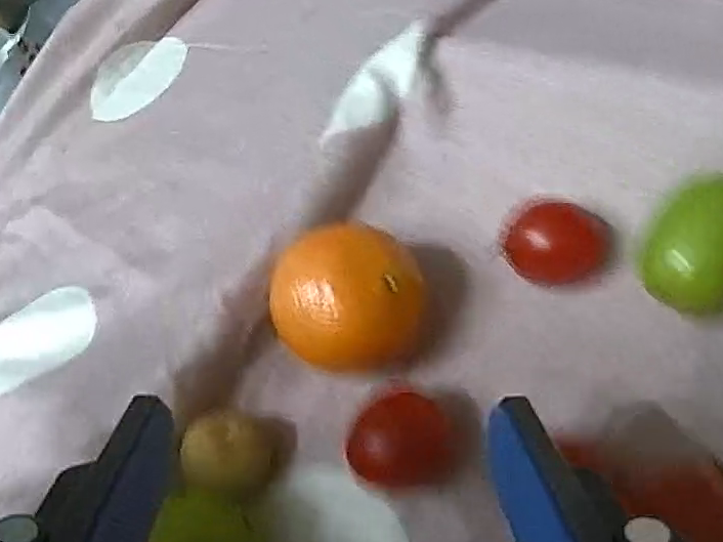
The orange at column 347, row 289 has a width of 4.4 cm.
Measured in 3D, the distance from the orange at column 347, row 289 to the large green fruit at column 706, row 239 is 9.9 cm.
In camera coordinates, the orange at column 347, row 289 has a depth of 17.2 cm.
